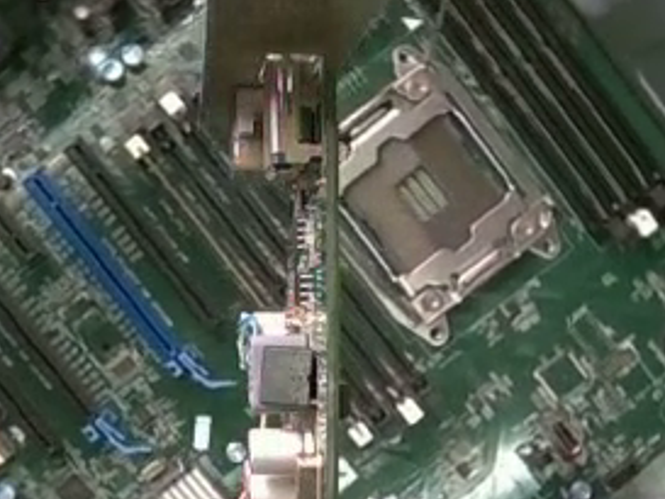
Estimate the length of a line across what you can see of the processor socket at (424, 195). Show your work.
True size ≈ 8.4 cm
Edge pixels: (355, 112), (492, 277)
Size in pixels = sqrt((492 - 355)^2 + (277 - 112)^2) = 214 px
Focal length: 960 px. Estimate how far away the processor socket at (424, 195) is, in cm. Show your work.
Distance = focal length * true size / size in pixels = 960 * 8.4 / 214 = 37.7 cm
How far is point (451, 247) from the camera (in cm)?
37.8
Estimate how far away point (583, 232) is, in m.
0.380
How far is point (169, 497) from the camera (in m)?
0.382
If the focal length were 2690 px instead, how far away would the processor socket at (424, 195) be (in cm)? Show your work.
Distance = focal length * true size / size in pixels = 2690 * 8.4 / 214 = 105.6 cm
